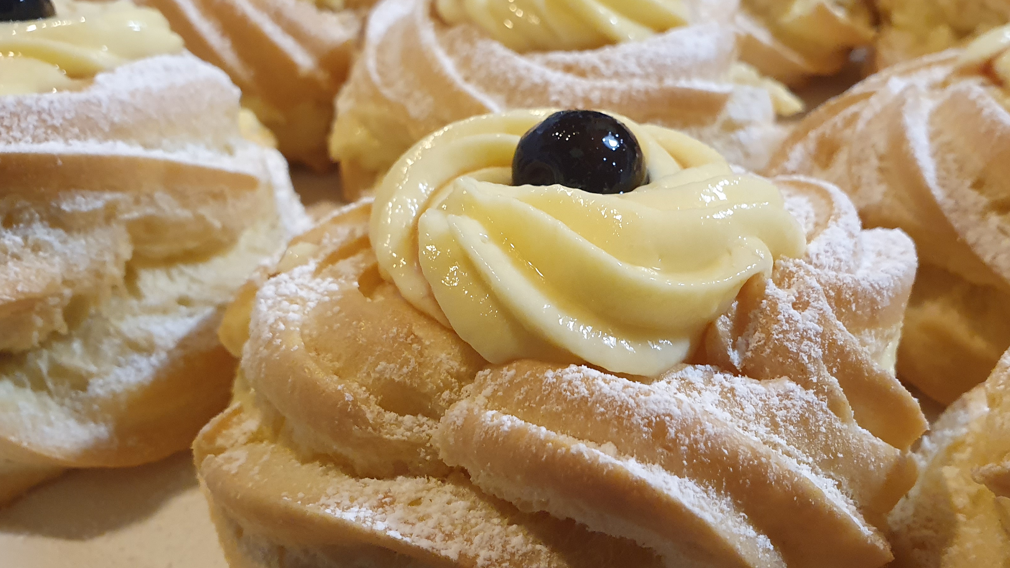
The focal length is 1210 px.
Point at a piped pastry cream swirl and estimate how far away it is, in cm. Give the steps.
Pixel: (573, 248)
Opposite edges: (370, 232), (799, 255)
Size in pixels = sqrt((799 - 370)^2 + (255 - 232)^2) = 430 px
Physical size: about 5.3 cm
Distance from the camera = focal length * physical size / size in pixels = 1210 * 5.3 / 430 = 14.9 cm
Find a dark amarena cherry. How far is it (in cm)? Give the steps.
Pixel: (580, 154)
Opposite edges: (516, 151), (644, 157)
Size in pixels = sqrt((644 - 516)^2 + (157 - 151)^2) = 128 px
Physical size: about 1.7 cm
Distance from the camera = focal length * physical size / size in pixels = 1210 * 1.7 / 128 = 16.1 cm
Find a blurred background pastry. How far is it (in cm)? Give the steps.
Pixel: (556, 48)
Opposite edges: (357, 60), (737, 41)
Size in pixels = sqrt((737 - 357)^2 + (60 - 41)^2) = 380 px
Physical size: about 7.3 cm
Distance from the camera = focal length * physical size / size in pixels = 1210 * 7.3 / 380 = 23.2 cm
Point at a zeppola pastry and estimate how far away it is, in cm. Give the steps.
Pixel: (563, 426)
Opposite edges: (221, 528), (900, 324)
Size in pixels = sqrt((900 - 221)^2 + (528 - 324)^2) = 709 px
Physical size: about 8.6 cm
Distance from the camera = focal length * physical size / size in pixels = 1210 * 8.6 / 709 = 14.7 cm
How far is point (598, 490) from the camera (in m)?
0.13
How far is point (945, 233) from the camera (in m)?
0.19
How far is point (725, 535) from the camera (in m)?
0.14
